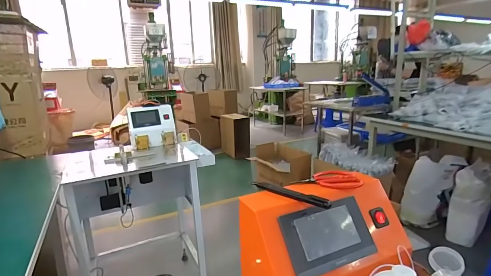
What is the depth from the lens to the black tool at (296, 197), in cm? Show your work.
Edge pixels: (252, 182), (331, 205)
True span across the line of sight ≈ 12.4 cm
Span in the image = √((331 - 252)² + (205 - 182)²) = 82 px
Focal length ≈ 290 px
Distance = focal length · true span / span in the image = 290 · 12.4 / 82 = 43.9 cm
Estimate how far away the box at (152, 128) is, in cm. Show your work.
Edge pixels: (128, 128), (175, 123)
True span across the line of sight ≈ 24.5 cm
Span in the image = √((175 - 128)² + (128 - 123)²) = 47 px
Distance = focal length · true span / span in the image = 290 · 24.5 / 47 = 151.2 cm
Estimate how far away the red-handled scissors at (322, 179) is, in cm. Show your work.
Edge pixels: (292, 182), (363, 182)
True span across the line of sight ≈ 11.8 cm
Span in the image = 363 - 292 = 71 px
Distance = focal length · true span / span in the image = 290 · 11.8 / 71 = 48.2 cm
